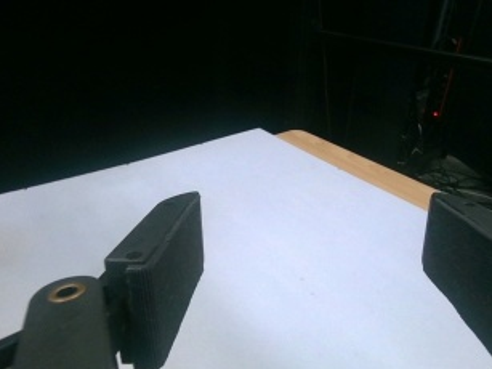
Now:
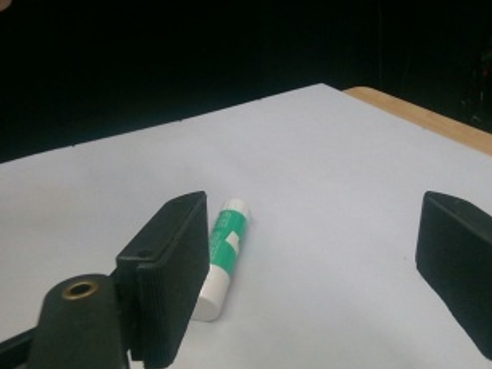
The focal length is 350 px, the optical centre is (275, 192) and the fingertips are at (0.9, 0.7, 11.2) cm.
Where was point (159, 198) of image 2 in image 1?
[106, 236]
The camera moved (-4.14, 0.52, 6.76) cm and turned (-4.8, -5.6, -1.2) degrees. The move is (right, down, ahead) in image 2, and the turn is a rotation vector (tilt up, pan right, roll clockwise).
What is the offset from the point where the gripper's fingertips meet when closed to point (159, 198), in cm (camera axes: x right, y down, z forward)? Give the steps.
Match in image 1: (106, 236)
Lens distortion: small, but the shift is too small to rely on once the turn is undone
Estimated depth ≈ 32.0 cm
Right of the camera = (x - centre x) · depth / focal length = (159 - 275) · 32.0 / 350 = -10.6 cm
Down from the camera = (y - centre y) · depth / focal length = (198 - 192) · 32.0 / 350 = 0.5 cm
From the fingertips = (right, down, depth) - fingertips = (-10.6, 0.5, 32.0) - (0.9, 0.7, 11.2) = (-11.5, -0.2, 20.8) cm
Between the fingers? no
